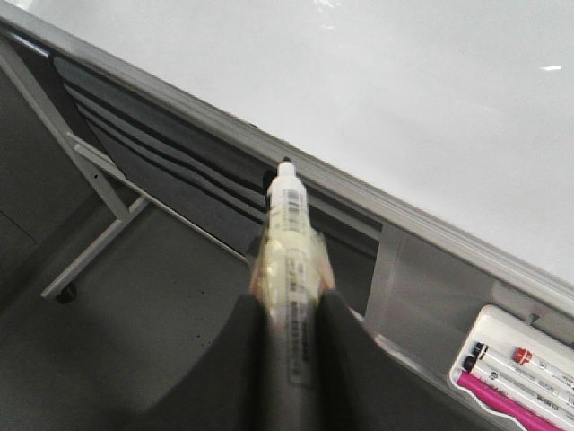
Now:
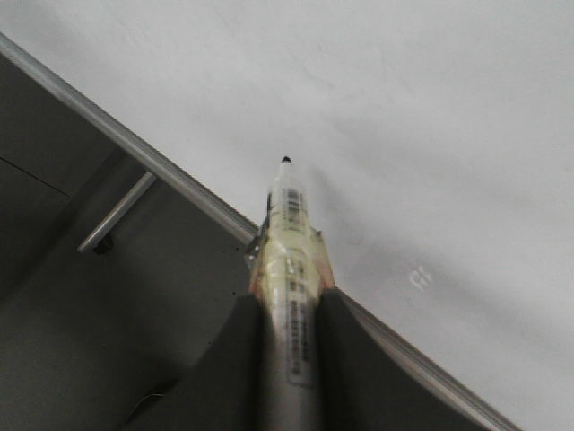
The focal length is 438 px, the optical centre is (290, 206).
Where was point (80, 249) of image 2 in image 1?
[43, 294]
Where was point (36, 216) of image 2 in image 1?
[2, 260]
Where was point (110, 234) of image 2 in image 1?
[75, 283]
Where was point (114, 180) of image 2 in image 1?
[83, 231]
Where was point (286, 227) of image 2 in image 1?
moved
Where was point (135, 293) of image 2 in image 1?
[96, 341]
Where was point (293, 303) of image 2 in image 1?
moved
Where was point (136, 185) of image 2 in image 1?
[106, 234]
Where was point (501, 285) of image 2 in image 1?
[397, 95]
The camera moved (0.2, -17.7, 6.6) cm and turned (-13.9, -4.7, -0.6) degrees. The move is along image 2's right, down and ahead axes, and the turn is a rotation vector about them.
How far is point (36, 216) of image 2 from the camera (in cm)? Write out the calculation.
Match in image 1: (2, 260)
Lens distortion: small
Corrected for the turn = (2, 260) rotated by (13.9, 4.7, 0.6) degrees = (51, 150)
Parallax in y = 150 − 216 = -66 px
Pixels from centre = 150 − 206 = -56 px
Depth = (focal length × move down − pixels from centre × move ahead) / parallax = (438 × (-17.7) − (-56) × 6.6) / (-66) = (-7752.6 − (-369.6)) / (-66) = -7383 / (-66) = 111.9 cm
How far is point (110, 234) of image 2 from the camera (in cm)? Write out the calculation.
Match in image 1: (75, 283)
Lens distortion: small
Corrected for the turn = (75, 283) rotated by (13.9, 4.7, 0.6) degrees = (120, 173)
Parallax in y = 173 − 234 = -61 px
Pixels from centre = 173 − 206 = -33 px
Depth = (focal length × move down − pixels from centre × move ahead) / parallax = (438 × (-17.7) − (-33) × 6.6) / (-61) = (-7752.6 − (-217.8)) / (-61) = -7534.8 / (-61) = 123.5 cm
